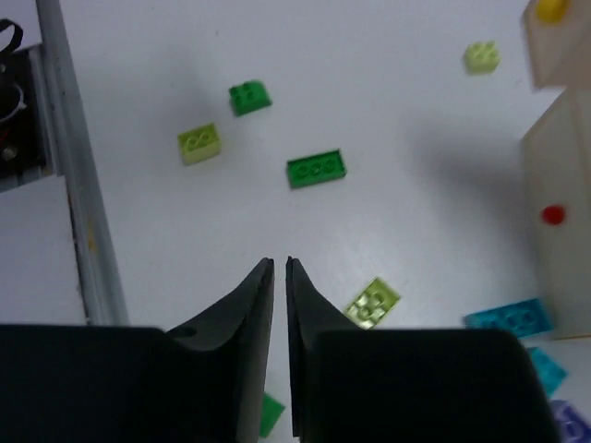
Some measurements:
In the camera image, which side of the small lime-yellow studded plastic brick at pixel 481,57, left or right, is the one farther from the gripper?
right

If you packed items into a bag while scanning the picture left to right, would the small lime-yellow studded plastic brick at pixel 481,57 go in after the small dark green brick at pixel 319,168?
yes

